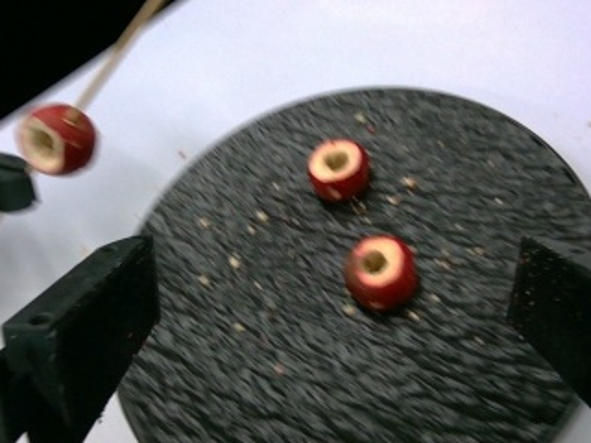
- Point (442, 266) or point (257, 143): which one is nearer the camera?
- point (442, 266)
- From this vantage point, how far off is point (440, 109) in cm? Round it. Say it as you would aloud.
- twenty centimetres
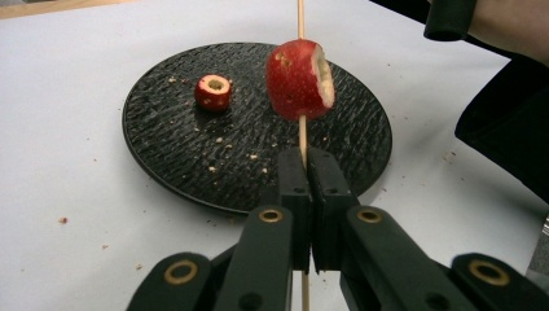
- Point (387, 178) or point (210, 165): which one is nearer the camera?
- point (210, 165)
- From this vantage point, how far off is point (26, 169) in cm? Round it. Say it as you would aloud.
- nineteen centimetres
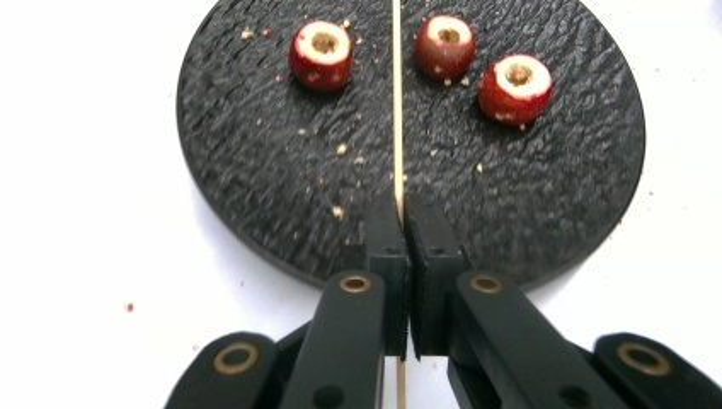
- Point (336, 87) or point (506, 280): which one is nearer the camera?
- point (506, 280)
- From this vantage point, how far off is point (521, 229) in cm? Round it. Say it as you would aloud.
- fifteen centimetres
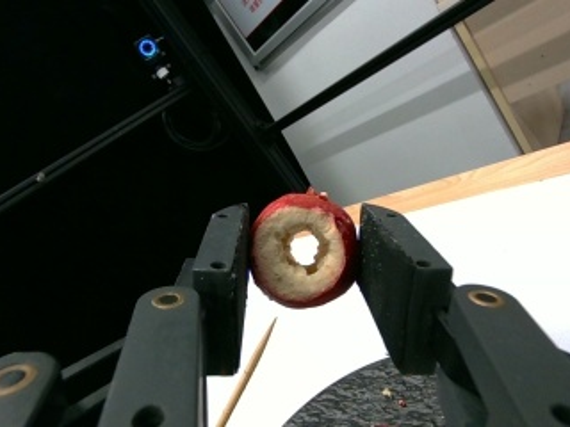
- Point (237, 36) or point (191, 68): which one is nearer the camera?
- point (191, 68)
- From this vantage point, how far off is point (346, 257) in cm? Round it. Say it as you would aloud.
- nine centimetres
